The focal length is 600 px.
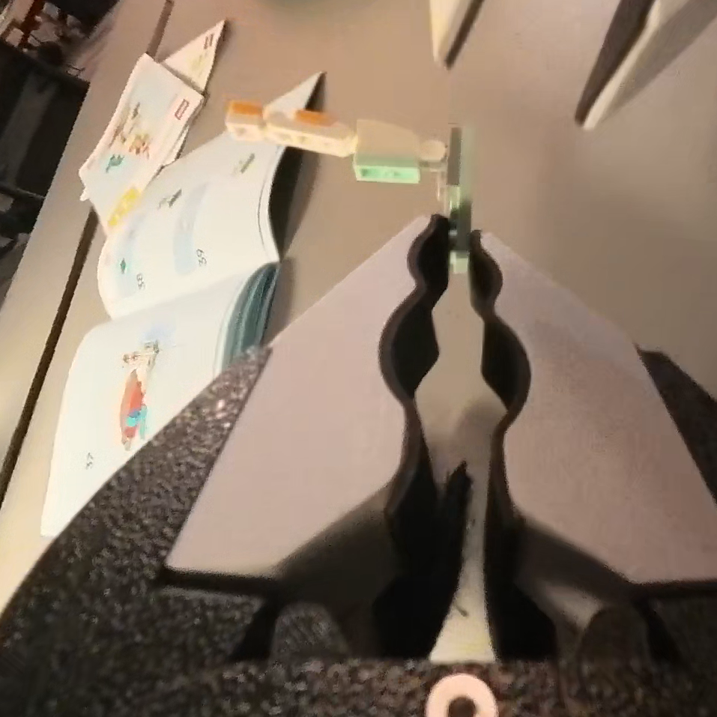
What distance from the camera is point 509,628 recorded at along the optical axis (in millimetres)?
156

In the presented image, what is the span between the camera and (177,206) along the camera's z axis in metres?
0.364

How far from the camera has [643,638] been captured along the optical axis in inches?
2.27

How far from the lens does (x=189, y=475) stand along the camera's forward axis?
81mm

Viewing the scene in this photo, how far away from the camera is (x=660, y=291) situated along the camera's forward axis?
5.91 inches

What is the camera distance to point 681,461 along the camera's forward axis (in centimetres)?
7.3

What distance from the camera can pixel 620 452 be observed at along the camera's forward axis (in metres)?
0.075

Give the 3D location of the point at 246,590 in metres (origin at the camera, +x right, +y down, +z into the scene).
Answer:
(-0.011, 0.024, 0.069)

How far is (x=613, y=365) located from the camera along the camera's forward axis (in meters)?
0.088

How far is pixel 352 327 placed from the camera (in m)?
0.102
